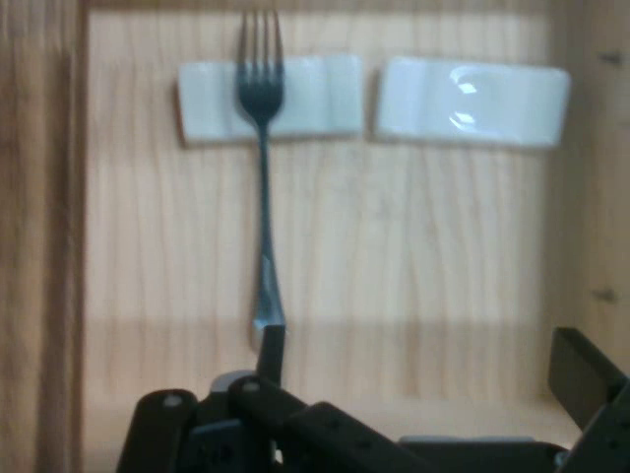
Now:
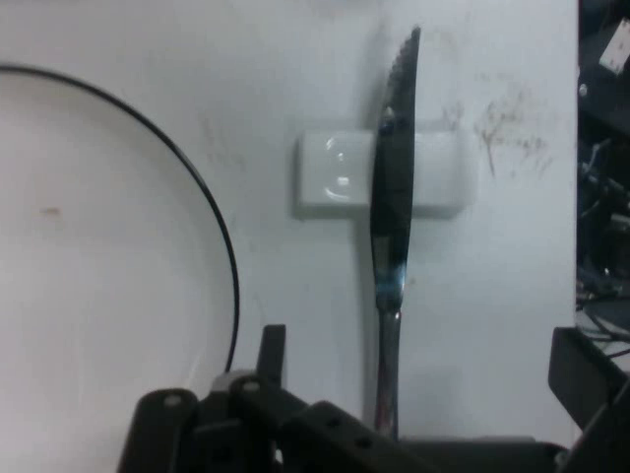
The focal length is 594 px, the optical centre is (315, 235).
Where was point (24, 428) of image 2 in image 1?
out of view
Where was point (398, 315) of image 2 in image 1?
out of view
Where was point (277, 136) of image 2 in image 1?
out of view
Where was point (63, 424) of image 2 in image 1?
out of view
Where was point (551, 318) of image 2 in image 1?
out of view
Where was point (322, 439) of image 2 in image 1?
on the gripper
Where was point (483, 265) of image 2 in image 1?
out of view
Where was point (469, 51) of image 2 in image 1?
out of view
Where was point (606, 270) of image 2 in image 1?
out of view
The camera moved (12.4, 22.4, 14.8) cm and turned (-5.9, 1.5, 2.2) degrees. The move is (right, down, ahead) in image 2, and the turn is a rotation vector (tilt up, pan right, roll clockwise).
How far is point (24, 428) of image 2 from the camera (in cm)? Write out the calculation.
Same point in image 1: out of view, so can't triangulate
Depth ≈ 24.9 cm
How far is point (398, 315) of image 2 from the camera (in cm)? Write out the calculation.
Same point in image 1: out of view, so can't triangulate
Depth ≈ 24.7 cm
